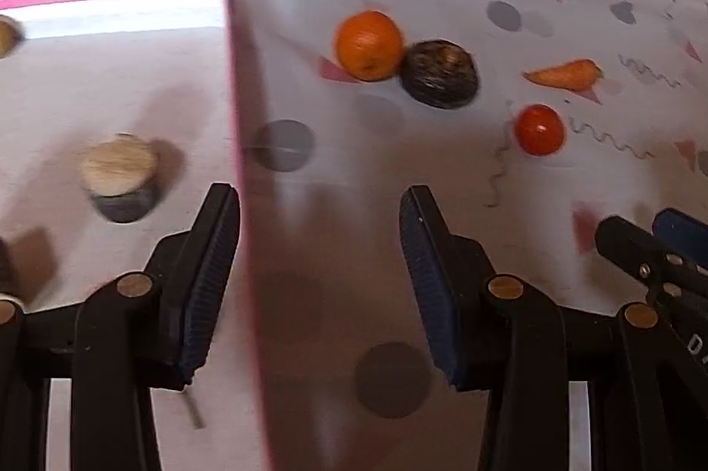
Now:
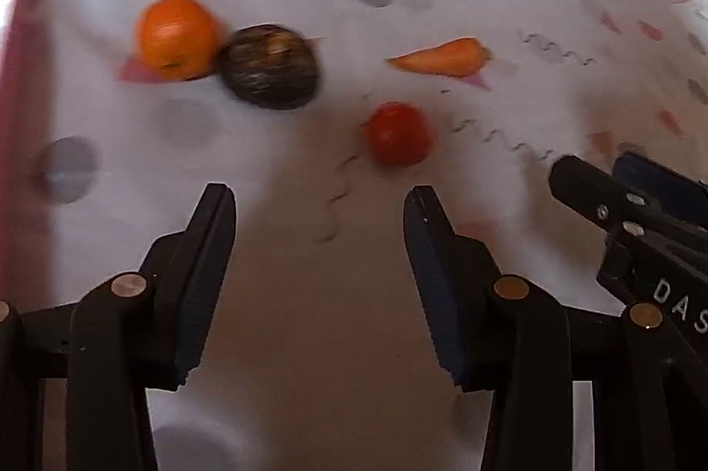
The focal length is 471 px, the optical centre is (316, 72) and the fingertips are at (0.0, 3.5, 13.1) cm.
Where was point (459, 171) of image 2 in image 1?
[581, 163]
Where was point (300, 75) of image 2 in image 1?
[466, 81]
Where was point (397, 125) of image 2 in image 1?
[540, 123]
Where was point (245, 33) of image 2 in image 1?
[422, 45]
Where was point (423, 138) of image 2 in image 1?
[559, 134]
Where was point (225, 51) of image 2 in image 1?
[405, 59]
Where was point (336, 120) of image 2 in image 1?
[491, 119]
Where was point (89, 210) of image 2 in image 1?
[307, 178]
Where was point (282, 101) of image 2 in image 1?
[451, 101]
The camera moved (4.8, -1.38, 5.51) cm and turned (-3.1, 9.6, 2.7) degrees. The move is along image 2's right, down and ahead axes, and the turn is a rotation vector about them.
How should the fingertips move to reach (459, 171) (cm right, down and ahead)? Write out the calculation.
In image 1: (581, 163)
Lens distortion: too large to triangulate
Depth by eye: about 20.9 cm
Right of the camera: about 6.7 cm
Down from the camera: about 4.6 cm
Offset = (right, down, depth) - fingertips = (6.7, 4.6, 20.9) - (0.0, 3.5, 13.1) = (6.7, 1.1, 7.8) cm
Between the fingers? no
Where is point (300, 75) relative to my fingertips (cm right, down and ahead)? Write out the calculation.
In image 1: (466, 81)
Lens distortion: too large to triangulate
Depth by eye: about 21.0 cm
Right of the camera = (x - centre x) * depth / focal length = (300 - 316) * 21.0 / 471 = -0.7 cm
Down from the camera = (y - centre y) * depth / focal length = (75 - 72) * 21.0 / 471 = 0.1 cm
Offset = (right, down, depth) - fingertips = (-0.7, 0.1, 21.0) - (0.0, 3.5, 13.1) = (-0.7, -3.4, 7.9) cm
Between the fingers? no
